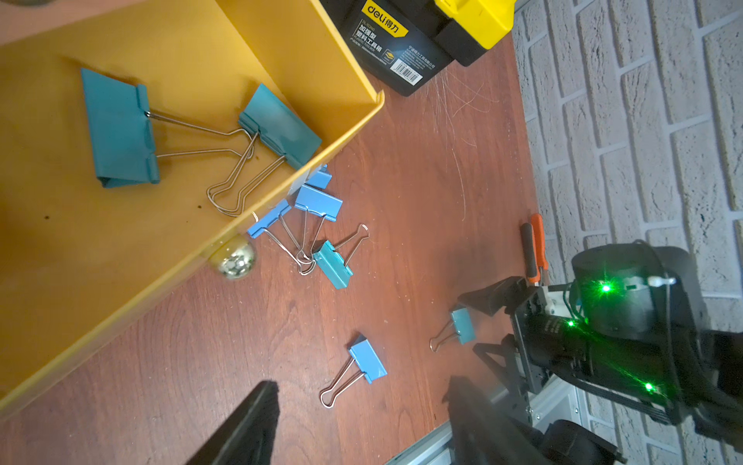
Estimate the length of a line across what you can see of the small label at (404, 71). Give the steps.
Real span ≈ 3.8 cm
Edge pixels: (394, 63), (417, 81)
Span in pixels = √((417 - 394)² + (81 - 63)²) = 29 px
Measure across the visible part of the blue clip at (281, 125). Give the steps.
Real span ≈ 2.8 cm
Edge pixels: (266, 145), (292, 112)
Span in pixels = √((292 - 266)² + (145 - 112)²) = 42 px
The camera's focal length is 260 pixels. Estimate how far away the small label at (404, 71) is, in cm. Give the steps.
Distance from the camera = focal length × real span / span in pixels = 260 × 3.8 / 29 = 34.1 cm
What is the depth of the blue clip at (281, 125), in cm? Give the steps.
Distance from the camera = focal length × real span / span in pixels = 260 × 2.8 / 42 = 17.3 cm
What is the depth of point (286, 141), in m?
0.183
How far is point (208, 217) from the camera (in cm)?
16.3
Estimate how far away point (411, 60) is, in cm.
32.2
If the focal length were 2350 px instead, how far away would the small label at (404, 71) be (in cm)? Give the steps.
Distance from the camera = focal length × real span / span in pixels = 2350 × 3.8 / 29 = 307.9 cm
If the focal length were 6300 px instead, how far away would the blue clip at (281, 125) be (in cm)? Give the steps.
Distance from the camera = focal length × real span / span in pixels = 6300 × 2.8 / 42 = 420.0 cm
